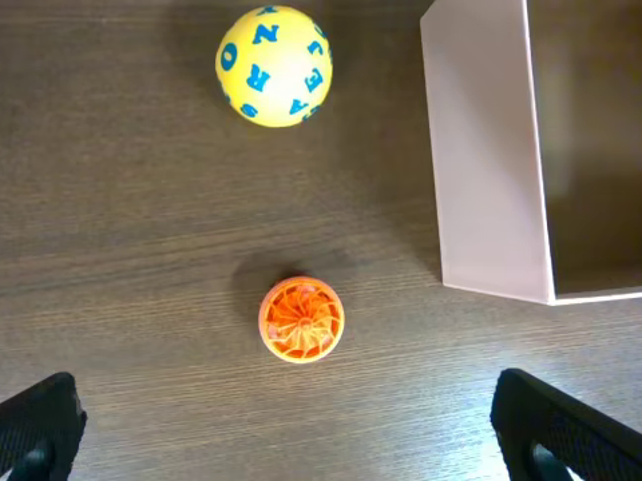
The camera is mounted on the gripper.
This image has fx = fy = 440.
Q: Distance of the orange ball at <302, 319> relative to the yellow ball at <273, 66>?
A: It comes to 14.2 cm.
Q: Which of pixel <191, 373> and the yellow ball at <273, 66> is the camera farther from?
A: That would be pixel <191, 373>.
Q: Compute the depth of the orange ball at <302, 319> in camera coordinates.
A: Estimated at 25.7 cm.
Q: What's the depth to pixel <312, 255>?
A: It's 28.7 cm away.
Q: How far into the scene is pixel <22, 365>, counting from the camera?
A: Depth: 25.3 cm.
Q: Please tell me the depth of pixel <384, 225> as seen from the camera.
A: Roughly 29.7 cm.
